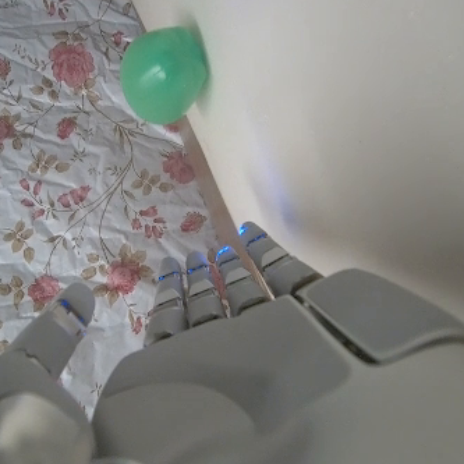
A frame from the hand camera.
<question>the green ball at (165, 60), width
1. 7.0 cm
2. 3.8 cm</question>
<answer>1</answer>
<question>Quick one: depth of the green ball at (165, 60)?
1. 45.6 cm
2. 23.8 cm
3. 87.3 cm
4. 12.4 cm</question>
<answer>2</answer>
